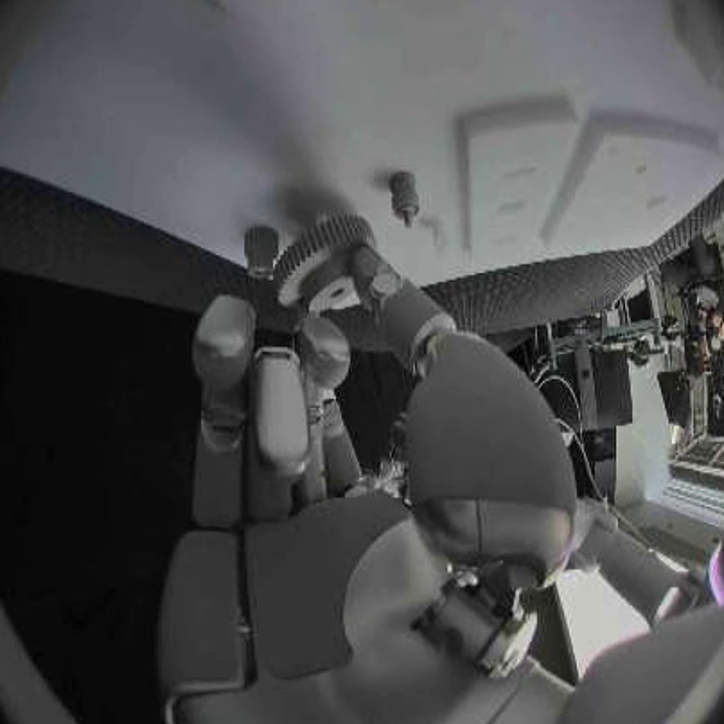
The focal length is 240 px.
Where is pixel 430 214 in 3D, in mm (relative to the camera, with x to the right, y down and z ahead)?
(42, -74, 137)

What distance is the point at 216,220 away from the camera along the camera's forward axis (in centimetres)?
11.8

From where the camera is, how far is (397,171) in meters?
0.104

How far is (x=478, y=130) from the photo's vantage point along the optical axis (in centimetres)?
7.4

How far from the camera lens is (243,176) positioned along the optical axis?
9.5cm

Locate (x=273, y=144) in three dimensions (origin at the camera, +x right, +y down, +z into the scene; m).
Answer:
(-0.037, -0.073, 0.082)

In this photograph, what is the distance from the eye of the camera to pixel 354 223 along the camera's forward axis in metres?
0.112

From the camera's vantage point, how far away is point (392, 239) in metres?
0.163

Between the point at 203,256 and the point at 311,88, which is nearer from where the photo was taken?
the point at 311,88

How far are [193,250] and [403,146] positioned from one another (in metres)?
0.150

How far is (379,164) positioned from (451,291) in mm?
217

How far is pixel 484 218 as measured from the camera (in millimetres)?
131

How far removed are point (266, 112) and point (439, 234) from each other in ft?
0.424

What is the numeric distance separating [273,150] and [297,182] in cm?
2.1

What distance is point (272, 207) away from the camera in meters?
0.119

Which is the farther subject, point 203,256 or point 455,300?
point 455,300

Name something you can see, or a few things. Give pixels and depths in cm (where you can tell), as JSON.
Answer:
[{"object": "board", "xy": [482, 51]}, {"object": "short peg", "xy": [263, 248], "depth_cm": 13.2}]

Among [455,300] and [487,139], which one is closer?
[487,139]
